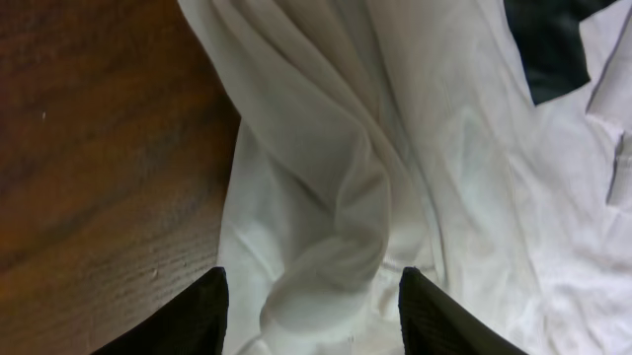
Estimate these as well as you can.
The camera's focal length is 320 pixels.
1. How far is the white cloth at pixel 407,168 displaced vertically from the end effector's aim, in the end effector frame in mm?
up by 28 millimetres
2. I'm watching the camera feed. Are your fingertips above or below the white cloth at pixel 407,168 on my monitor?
below
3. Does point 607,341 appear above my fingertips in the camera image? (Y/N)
N
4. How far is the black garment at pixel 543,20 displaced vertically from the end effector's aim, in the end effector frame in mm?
up by 75 millimetres
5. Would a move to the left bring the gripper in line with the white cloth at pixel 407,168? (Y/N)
N
